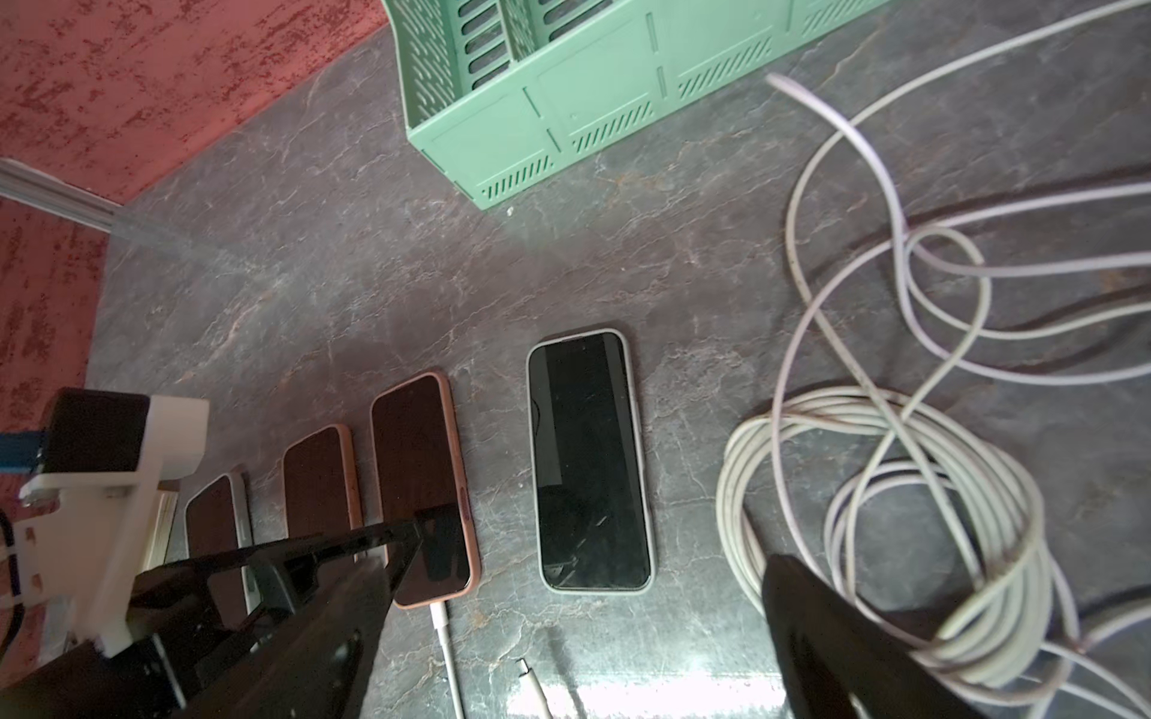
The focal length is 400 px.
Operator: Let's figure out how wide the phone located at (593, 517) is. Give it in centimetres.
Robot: 7
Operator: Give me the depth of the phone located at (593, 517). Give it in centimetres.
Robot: 25
